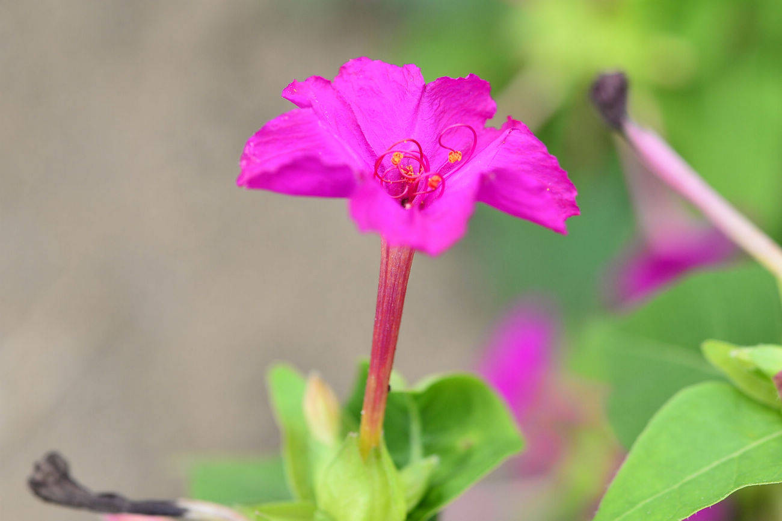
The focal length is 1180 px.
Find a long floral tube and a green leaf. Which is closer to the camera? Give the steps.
Long floral tube: at (384, 339), depth ~ 11.4 cm
Green leaf: at (292, 427), depth ~ 13.9 cm
Comparison: 11.4 < 13.9
Closer to the camera: long floral tube
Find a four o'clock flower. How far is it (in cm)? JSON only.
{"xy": [403, 177], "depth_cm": 11.8}
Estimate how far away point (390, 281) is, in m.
0.113
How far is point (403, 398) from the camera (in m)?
0.135
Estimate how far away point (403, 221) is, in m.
0.104
